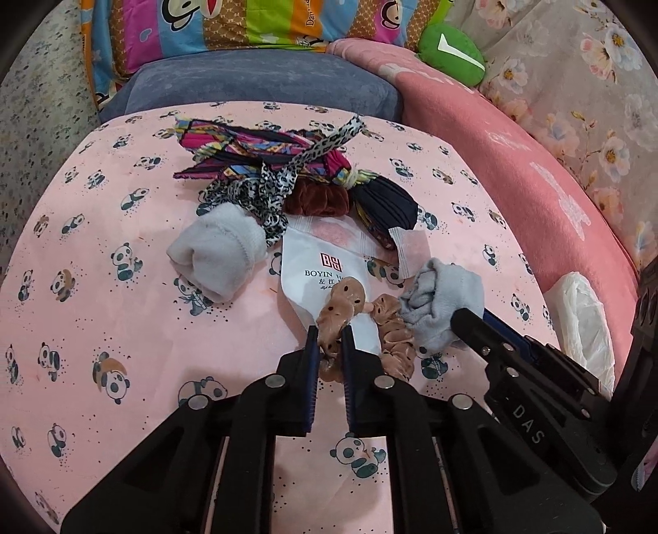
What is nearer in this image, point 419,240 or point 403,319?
point 403,319

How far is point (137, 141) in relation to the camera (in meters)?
0.232

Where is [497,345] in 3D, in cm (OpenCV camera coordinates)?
(9.3, 4.4, 11.3)

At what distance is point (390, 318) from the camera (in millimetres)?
162

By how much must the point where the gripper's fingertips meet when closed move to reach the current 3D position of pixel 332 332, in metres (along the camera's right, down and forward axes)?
(0.001, -0.002, -0.007)

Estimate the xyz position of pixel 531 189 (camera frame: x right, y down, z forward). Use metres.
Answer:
(0.406, -0.156, 0.371)

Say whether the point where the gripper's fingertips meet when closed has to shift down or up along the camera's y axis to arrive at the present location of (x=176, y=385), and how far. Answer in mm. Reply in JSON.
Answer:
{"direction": "down", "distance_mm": 39}

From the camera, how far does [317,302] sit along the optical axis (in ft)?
0.515

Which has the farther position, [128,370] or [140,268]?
[140,268]

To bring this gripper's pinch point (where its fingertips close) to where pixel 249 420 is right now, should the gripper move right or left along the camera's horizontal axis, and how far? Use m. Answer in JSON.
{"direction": "left", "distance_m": 0.022}

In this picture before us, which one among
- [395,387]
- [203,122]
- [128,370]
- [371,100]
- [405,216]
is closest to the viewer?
[395,387]

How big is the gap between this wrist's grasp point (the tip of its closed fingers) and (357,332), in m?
0.022

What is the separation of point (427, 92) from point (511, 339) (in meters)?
0.656

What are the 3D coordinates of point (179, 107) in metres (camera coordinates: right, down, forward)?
(-0.240, -0.257, 0.293)

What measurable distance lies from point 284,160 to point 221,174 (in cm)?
5.0

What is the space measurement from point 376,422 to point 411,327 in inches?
4.04

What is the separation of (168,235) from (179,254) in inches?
2.21

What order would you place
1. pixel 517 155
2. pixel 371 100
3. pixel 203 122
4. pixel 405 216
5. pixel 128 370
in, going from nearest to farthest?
1. pixel 128 370
2. pixel 203 122
3. pixel 405 216
4. pixel 517 155
5. pixel 371 100

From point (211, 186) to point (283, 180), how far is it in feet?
0.231

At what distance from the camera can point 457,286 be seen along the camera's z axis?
0.493ft

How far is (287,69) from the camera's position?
0.494 meters

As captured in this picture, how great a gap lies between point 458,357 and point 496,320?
50mm

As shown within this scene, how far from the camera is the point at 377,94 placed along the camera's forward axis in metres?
0.569

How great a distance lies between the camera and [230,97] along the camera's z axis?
38.9 cm

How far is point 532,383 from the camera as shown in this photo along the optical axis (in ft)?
0.249

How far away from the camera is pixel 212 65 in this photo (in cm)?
42.8
